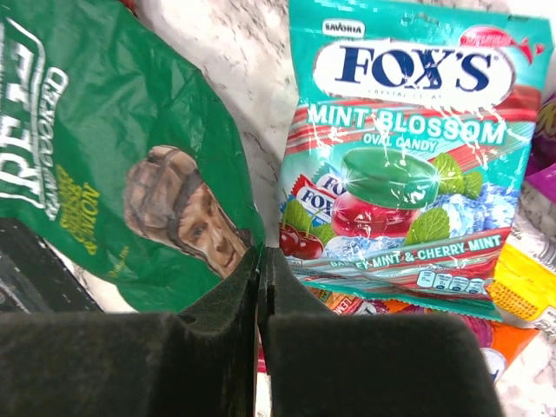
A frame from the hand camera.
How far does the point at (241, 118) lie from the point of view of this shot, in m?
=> The point at (241, 118) sits about 0.223 m away.
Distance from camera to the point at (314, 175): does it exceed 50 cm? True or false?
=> False
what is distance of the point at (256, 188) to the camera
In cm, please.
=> Roughly 23.8 cm.
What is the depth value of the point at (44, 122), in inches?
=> About 8.2 in from the camera.
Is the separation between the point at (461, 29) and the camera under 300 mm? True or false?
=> True
